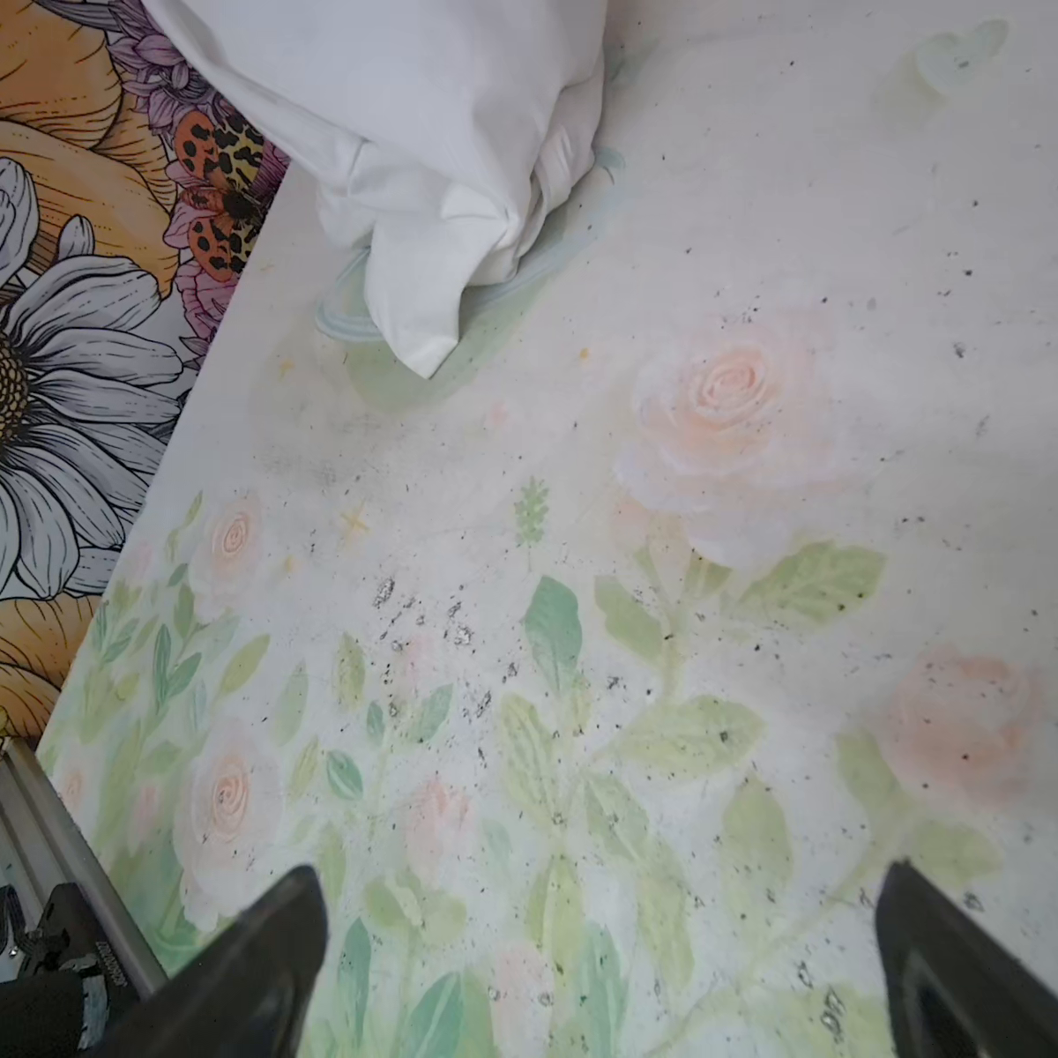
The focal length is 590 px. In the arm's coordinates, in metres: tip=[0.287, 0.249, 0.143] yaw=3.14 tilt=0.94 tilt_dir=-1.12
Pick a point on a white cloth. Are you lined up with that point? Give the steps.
White cloth: at (435, 104)
Going straight down, the gripper lands at: (797, 829)
Offset right in the image ≈ -0.117 m
Offset up in the image ≈ 0.310 m
Image right, in the arm's axes = (cos(yaw), sin(yaw)) = (cos(3.14), sin(3.14)) = (-1.000, 0.002)
Image up, in the arm's axes = (-sin(yaw), cos(yaw)) = (-0.002, -1.000)
Move = offset right · image right + offset up · image up = -0.117 · (-1.000, 0.002) + 0.310 · (-0.002, -1.000) = (0.116, -0.310) m
Target = tip + move = (0.287, 0.249) + (0.116, -0.310) = (0.403, -0.061) m
Length of the move = √(0.116² + (-0.310)²) = 0.331 m
Lined up (within 0.02 m)? 0.331 ≥ 0.02, so no
